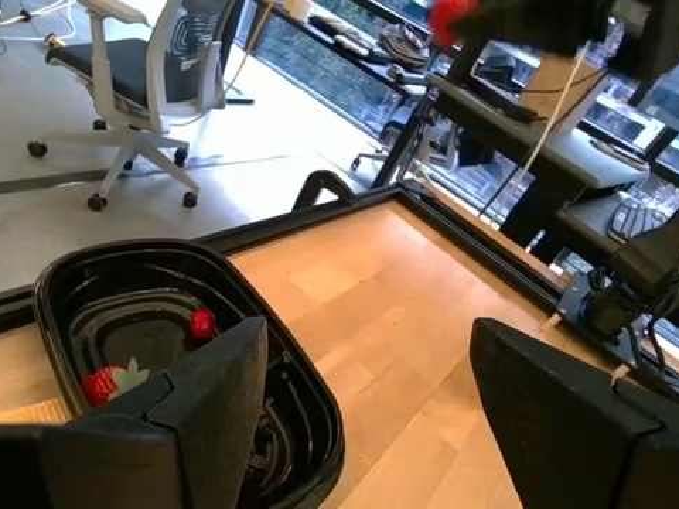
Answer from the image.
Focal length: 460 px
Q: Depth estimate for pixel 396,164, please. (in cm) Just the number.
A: 230.2
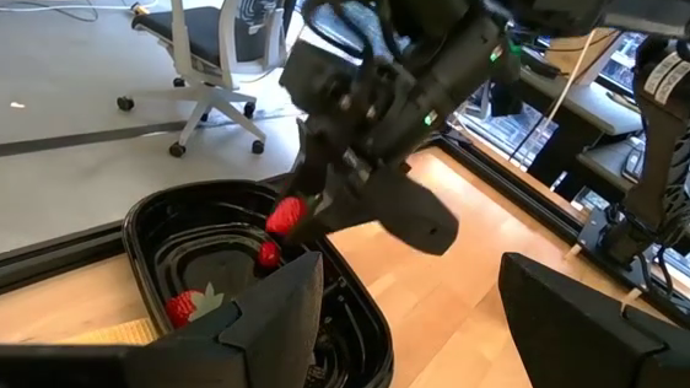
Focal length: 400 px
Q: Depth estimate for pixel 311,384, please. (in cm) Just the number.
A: 29.1
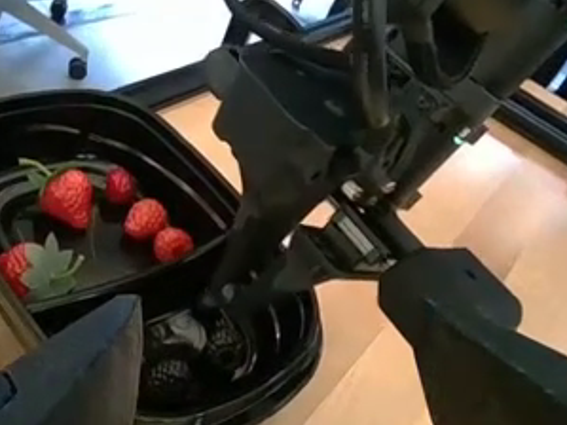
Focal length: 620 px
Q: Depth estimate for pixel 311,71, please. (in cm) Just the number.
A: 24.1
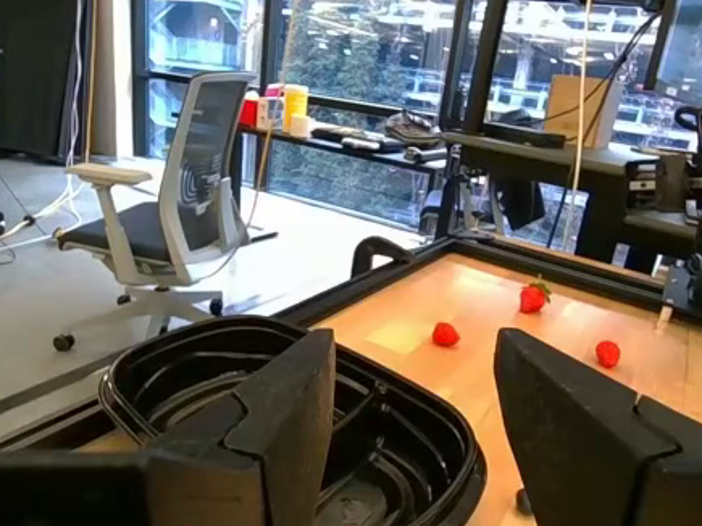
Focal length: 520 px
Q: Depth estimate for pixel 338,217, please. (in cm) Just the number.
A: 414.7
